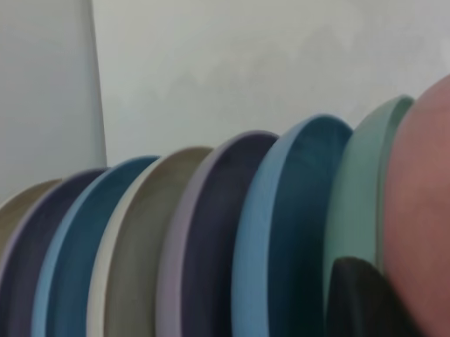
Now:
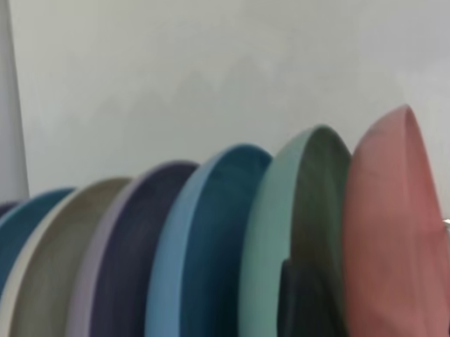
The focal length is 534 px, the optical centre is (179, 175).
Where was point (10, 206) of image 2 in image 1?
[99, 172]
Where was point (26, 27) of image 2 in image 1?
[105, 3]
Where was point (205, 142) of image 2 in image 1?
[278, 116]
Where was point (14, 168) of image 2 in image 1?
[92, 138]
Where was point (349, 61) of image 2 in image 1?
[430, 34]
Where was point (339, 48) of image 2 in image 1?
[420, 21]
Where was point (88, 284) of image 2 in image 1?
[177, 244]
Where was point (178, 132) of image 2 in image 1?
[251, 105]
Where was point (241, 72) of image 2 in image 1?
[317, 45]
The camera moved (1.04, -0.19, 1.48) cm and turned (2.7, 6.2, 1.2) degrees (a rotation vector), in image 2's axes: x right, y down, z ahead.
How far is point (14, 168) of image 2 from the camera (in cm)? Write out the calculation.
Same point in image 1: (92, 138)
Lens distortion: small
With the camera's turn undone = (92, 138) rotated by (-2.7, -6.2, -1.2) degrees = (31, 165)
Shift in x = 31 - 14 = 17 px
Pixels from centre = 31 - 179 = -148 px
Depth = (focal length · move right - pixels from centre · move ahead) / shift = (534 · 1.04 - (-148) · 1.48) / 17 = (555.36 - (-219.04)) / 17 = 774.4 / 17 = 45.6 cm
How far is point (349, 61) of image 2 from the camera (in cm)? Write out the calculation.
Same point in image 1: (430, 34)
Lens distortion: small
With the camera's turn undone = (430, 34) rotated by (-2.7, -6.2, -1.2) degrees = (358, 62)
Shift in x = 358 - 349 = 9 px, too small to triangulate
Depth ≈ 35.2 cm
